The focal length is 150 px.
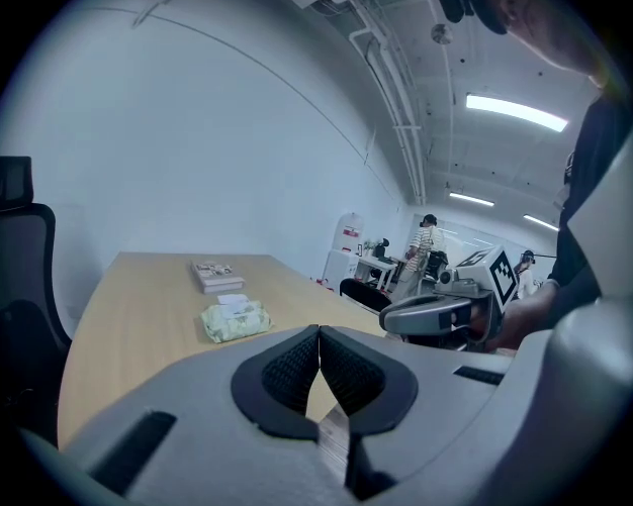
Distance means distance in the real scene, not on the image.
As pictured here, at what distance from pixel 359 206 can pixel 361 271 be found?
1.36 metres

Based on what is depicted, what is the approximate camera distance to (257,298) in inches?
22.64

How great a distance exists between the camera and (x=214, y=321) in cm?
32.3

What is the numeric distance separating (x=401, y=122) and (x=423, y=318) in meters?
2.62

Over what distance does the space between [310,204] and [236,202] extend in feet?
2.40

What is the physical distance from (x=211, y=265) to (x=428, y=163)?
5022mm

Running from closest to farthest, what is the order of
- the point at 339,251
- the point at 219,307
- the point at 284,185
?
the point at 219,307, the point at 284,185, the point at 339,251

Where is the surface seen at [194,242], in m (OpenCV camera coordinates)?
(-0.739, -0.059, 0.784)

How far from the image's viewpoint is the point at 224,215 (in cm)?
89.1

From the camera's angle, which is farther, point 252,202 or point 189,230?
point 252,202

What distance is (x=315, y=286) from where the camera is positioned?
33.63 inches

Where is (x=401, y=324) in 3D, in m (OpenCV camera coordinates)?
(0.091, 0.077, 0.141)

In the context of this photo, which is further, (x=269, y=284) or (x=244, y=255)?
(x=244, y=255)

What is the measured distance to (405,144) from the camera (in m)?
2.01

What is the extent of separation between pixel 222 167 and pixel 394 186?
3.70 meters

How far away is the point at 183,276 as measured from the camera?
0.53 metres

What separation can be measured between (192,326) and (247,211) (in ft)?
2.78

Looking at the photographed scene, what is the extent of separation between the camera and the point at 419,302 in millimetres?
191

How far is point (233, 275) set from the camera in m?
0.63

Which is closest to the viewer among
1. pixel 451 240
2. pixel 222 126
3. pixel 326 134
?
pixel 222 126

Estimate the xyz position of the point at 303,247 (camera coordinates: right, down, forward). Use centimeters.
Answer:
(-12.9, -5.2, 155.2)

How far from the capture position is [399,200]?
390.8cm
